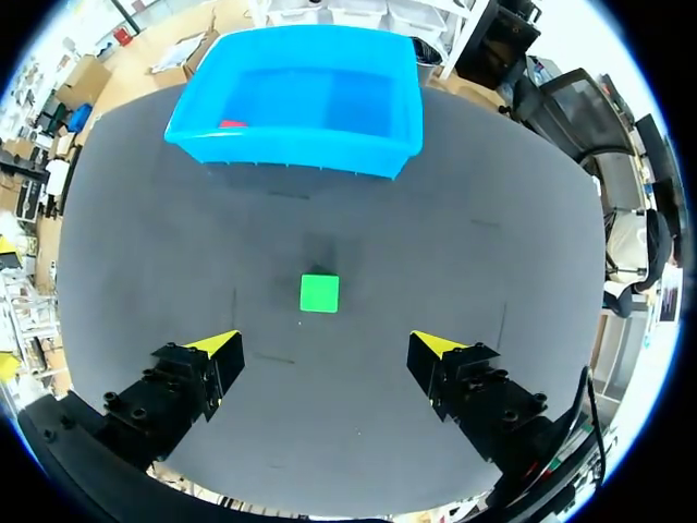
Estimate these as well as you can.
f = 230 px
What depth would a depth sensor at the camera report for the spot at (426,362)? (Unit: inches)
about 3.7 inches

checking depth order, the spot at (274,122) or the spot at (228,340) nearer the camera?
the spot at (228,340)

How much distance separates the camera from the spot at (359,426)? (Unit: inches)
about 7.7 inches

From the viewpoint of this shot, is the spot at (532,267) under 5 inches away? Reply YES or NO.
NO

Tell me the distance from the viewpoint to the spot at (247,96). (Unit: inches)
about 8.6 inches

